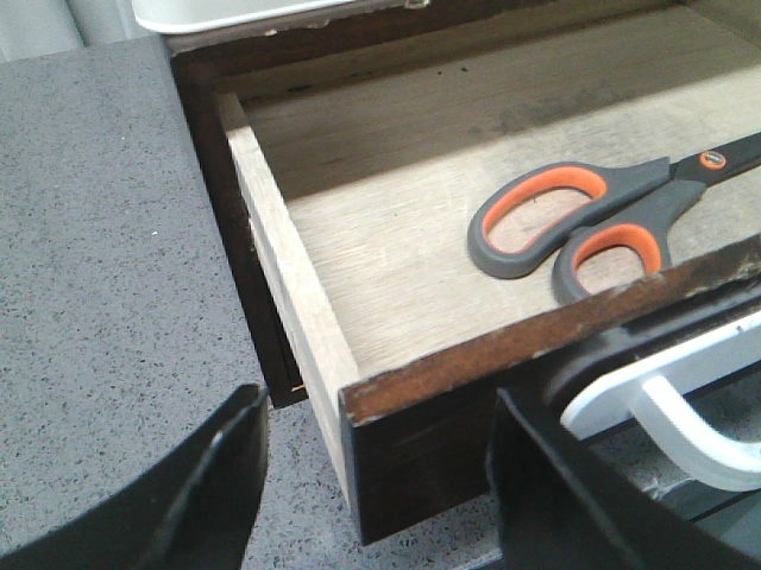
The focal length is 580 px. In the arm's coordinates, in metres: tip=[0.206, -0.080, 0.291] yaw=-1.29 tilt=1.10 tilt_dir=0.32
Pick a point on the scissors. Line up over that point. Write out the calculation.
Scissors: at (595, 214)
Where the gripper would land: (379, 427)
Offset right in the image ≈ 0.087 m
Offset up in the image ≈ 0.128 m
Image right, in the arm's axes = (cos(yaw), sin(yaw)) = (cos(-1.29), sin(-1.29)) = (0.277, -0.961)
Image up, in the arm's axes = (-sin(yaw), cos(yaw)) = (0.961, 0.277)
Move = offset right × image right + offset up × image up = 0.087 × (0.277, -0.961) + 0.128 × (0.961, 0.277) = (0.147, -0.048) m
Target = tip + move = (0.206, -0.080) + (0.147, -0.048) = (0.353, -0.128) m
Distance to move = √(0.147² + (-0.048)²) = 0.155 m
Lined up before moving (within 0.02 m)? 0.155 ≥ 0.02, so no
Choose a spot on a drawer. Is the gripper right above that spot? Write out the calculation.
Drawer: at (523, 342)
Where the gripper would land: (379, 427)
Offset right in the image ≈ 0.029 m
Offset up in the image ≈ 0.013 m
Image right, in the arm's axes = (cos(yaw), sin(yaw)) = (cos(-1.29), sin(-1.29)) = (0.277, -0.961)
Image up, in the arm's axes = (-sin(yaw), cos(yaw)) = (0.961, 0.277)
Move = offset right × image right + offset up × image up = 0.029 × (0.277, -0.961) + 0.013 × (0.961, 0.277) = (0.021, -0.024) m
Target = tip + move = (0.206, -0.080) + (0.021, -0.024) = (0.227, -0.104) m
Distance to move = √(0.021² + (-0.024)²) = 0.032 m
Lined up (within 0.02 m)? 0.032 ≥ 0.02, so no
